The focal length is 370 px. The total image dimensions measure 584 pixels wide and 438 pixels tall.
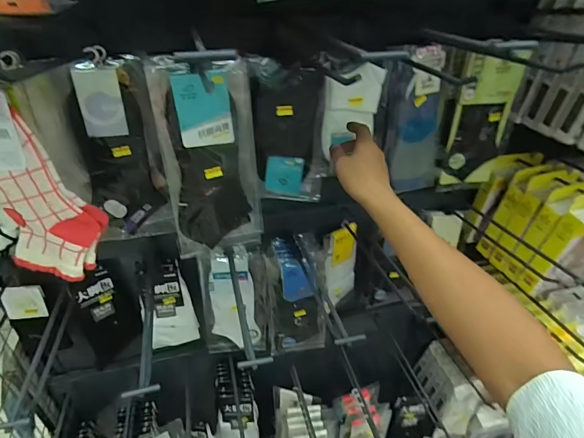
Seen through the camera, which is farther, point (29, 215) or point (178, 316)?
point (178, 316)

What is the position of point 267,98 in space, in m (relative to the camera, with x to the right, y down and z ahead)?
(-0.035, -0.172, 0.527)

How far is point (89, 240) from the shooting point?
441 mm

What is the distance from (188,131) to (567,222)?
62.5 centimetres

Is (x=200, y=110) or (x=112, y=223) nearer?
(x=200, y=110)

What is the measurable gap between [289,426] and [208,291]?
33.0 cm

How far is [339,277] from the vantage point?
836 millimetres

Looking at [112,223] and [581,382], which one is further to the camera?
[112,223]

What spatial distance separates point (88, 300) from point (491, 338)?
25.59 inches

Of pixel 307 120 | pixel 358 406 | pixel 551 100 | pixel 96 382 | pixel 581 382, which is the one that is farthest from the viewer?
pixel 96 382

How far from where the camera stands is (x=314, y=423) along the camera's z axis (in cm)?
77.8

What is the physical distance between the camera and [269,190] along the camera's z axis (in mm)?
594

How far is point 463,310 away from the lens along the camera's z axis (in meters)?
0.352

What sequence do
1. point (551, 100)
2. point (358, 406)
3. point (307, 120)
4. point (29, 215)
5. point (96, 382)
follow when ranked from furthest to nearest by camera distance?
point (96, 382) > point (358, 406) > point (551, 100) > point (307, 120) > point (29, 215)

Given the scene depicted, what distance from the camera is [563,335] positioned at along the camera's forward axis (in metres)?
0.754

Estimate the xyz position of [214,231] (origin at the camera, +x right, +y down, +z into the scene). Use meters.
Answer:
(-0.112, 0.019, 0.536)

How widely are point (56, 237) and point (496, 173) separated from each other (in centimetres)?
78.8

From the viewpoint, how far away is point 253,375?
981 millimetres

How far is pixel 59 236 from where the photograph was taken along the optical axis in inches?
16.74

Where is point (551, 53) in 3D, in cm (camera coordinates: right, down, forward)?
(42.0, -26.8, 59.7)

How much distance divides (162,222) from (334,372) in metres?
0.812

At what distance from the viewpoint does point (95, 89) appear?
458 mm

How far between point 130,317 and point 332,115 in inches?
21.93
